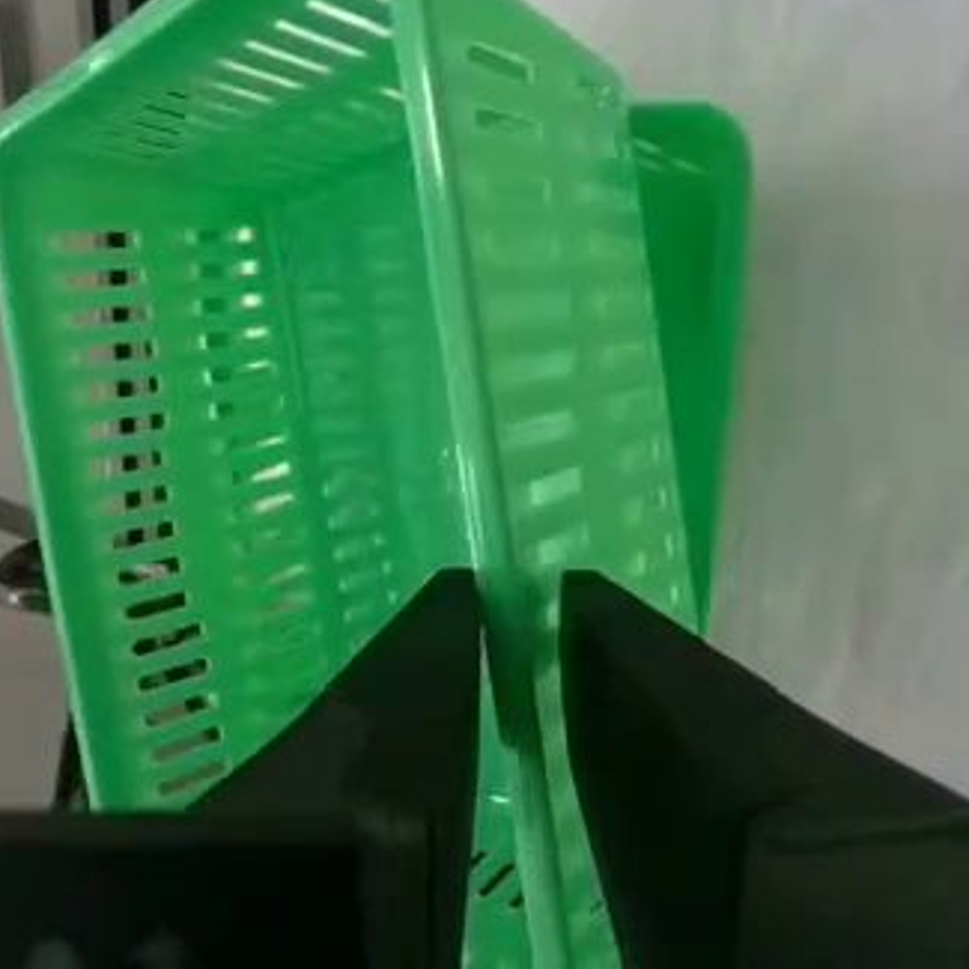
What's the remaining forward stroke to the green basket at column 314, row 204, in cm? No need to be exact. 11 cm
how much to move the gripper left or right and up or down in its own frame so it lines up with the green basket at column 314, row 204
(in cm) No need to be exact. Left 4 cm and up 3 cm
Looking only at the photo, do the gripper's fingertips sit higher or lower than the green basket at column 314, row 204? Lower
